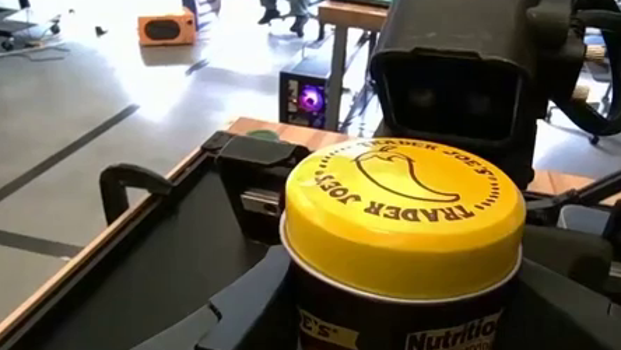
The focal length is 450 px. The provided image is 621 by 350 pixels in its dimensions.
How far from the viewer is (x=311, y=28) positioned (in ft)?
14.24

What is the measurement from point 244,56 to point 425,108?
13.067ft

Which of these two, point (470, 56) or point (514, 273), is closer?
point (514, 273)

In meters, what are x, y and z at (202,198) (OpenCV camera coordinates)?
(-0.149, 0.032, 0.643)

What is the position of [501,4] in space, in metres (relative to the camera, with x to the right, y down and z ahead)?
(0.057, -0.050, 0.131)

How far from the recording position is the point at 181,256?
1.761 ft

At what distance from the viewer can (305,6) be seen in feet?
13.24

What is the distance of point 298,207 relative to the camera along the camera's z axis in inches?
3.36

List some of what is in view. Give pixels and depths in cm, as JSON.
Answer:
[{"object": "yellow-lid jar", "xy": [403, 200], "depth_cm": 8.3}]

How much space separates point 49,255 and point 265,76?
7.265ft

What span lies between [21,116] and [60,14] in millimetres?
1797

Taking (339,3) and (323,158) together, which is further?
(339,3)

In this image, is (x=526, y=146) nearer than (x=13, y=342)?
Yes

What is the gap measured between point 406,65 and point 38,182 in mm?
2417

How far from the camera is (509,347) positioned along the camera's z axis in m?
0.09

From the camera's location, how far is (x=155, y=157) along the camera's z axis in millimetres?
2429

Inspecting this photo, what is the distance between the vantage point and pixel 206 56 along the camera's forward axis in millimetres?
3888

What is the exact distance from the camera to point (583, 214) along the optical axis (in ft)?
1.72
